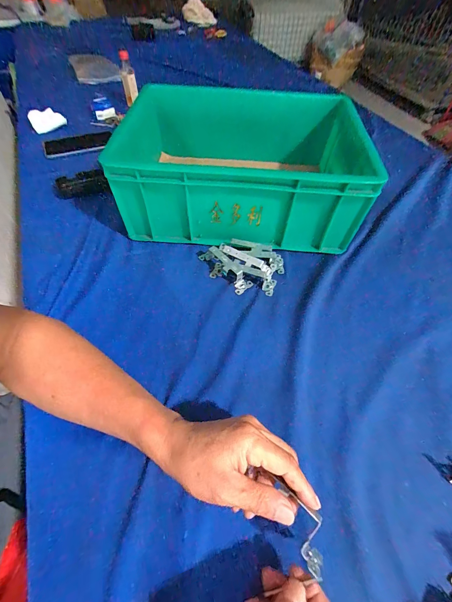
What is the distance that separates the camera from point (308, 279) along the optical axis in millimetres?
451

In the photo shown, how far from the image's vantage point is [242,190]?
39.0 centimetres

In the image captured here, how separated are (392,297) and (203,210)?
0.331 meters

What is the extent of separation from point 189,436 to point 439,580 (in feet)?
0.856

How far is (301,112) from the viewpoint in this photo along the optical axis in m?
0.560

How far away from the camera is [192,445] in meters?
0.246

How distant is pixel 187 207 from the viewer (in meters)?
0.427

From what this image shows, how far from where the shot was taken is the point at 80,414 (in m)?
0.283

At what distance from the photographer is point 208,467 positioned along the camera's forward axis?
9.13 inches

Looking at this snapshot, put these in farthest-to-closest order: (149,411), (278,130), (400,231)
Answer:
(278,130) → (400,231) → (149,411)

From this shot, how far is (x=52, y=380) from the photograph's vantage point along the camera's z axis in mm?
283

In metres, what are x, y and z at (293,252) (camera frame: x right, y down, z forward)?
(0.120, -0.086, 0.479)

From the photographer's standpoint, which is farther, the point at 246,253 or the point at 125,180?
the point at 246,253

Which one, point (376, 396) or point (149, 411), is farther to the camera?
point (376, 396)

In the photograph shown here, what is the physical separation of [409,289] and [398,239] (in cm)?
11.3

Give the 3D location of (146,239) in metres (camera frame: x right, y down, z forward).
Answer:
(-0.142, -0.109, 0.480)

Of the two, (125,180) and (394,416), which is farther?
(125,180)

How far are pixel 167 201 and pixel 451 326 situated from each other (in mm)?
469

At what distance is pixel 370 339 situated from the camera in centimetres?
38.9

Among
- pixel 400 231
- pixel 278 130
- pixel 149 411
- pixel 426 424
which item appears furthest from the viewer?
pixel 278 130

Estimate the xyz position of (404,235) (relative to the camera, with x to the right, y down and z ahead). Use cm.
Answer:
(33.4, -12.3, 50.7)

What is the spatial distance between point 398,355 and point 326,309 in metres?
0.113

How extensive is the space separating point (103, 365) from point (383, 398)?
1.107ft
